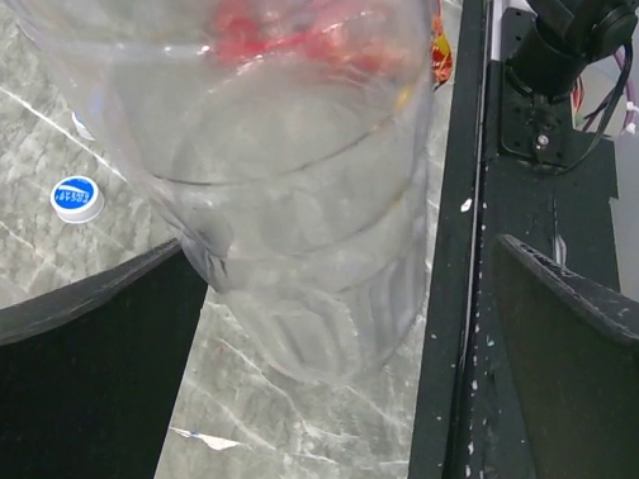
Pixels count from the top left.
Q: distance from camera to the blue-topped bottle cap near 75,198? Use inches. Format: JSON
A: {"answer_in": 13.1}
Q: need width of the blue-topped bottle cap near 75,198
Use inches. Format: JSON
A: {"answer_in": 1.2}
